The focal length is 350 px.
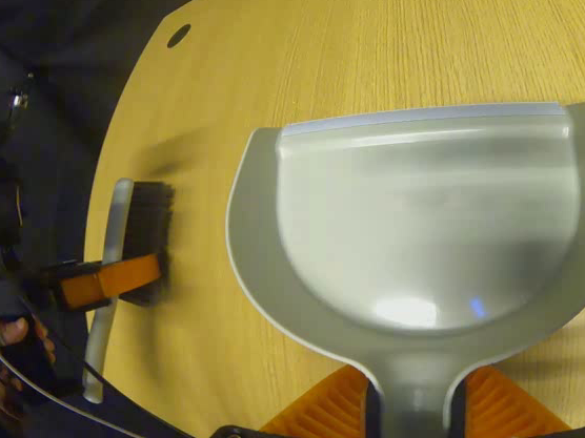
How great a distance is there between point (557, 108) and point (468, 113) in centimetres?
4.4

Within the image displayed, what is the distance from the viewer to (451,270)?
131 mm

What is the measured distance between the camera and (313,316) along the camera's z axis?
0.14 m

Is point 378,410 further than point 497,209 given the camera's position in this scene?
No

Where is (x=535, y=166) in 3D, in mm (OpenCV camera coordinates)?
(105, -27, 118)

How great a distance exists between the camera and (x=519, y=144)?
0.12 m

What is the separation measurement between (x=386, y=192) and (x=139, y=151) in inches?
13.15

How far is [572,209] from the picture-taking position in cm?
10.7

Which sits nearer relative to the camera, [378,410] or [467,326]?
[378,410]

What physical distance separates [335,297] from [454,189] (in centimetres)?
7.9

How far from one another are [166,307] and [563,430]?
1.007 feet

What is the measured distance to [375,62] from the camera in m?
0.20

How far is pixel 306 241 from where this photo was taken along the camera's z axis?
16.7cm

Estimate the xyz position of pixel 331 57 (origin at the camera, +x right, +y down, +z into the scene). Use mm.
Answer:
(20, -136, 225)

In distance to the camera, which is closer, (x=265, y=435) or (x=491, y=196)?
(x=265, y=435)

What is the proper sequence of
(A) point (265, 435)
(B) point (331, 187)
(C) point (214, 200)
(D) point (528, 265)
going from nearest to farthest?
(A) point (265, 435), (D) point (528, 265), (B) point (331, 187), (C) point (214, 200)

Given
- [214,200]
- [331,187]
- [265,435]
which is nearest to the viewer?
[265,435]

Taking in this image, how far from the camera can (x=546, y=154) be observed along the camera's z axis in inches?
4.53

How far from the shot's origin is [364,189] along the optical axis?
157mm

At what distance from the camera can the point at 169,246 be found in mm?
298

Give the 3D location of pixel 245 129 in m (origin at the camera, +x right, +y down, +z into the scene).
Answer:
(-0.041, -0.079, 0.261)

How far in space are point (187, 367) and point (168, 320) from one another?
50 mm

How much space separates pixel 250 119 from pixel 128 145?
236mm
